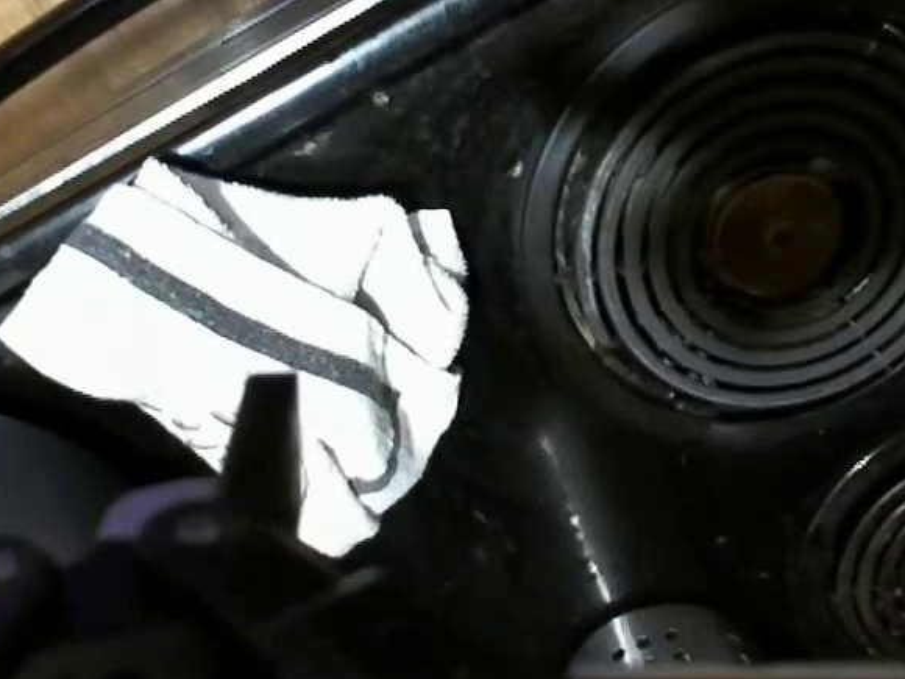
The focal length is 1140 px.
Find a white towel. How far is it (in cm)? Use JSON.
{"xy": [219, 283], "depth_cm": 45.9}
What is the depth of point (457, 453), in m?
0.576
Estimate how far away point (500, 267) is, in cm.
53.4
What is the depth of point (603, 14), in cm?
48.7
